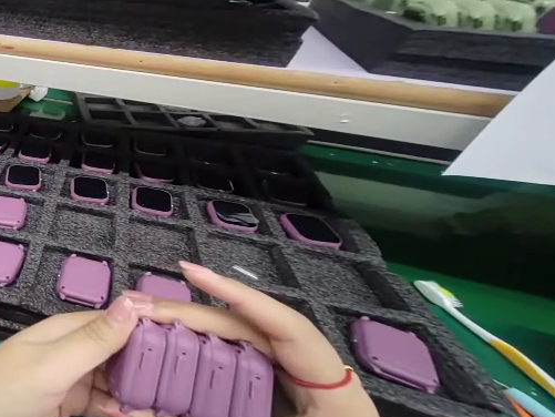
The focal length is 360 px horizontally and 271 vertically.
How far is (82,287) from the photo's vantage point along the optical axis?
260mm

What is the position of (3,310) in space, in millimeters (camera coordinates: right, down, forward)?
(-155, 106, 222)

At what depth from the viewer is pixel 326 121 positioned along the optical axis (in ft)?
1.138

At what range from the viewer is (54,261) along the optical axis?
278mm

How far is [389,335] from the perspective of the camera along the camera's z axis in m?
0.371

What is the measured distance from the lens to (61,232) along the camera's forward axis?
0.306 metres

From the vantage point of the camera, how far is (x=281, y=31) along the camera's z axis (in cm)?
28.8

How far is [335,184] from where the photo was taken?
1.040m

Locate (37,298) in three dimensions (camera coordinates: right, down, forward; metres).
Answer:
(-0.130, 0.091, 0.228)

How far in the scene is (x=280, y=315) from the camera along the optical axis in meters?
0.193

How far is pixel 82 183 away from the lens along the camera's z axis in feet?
1.194
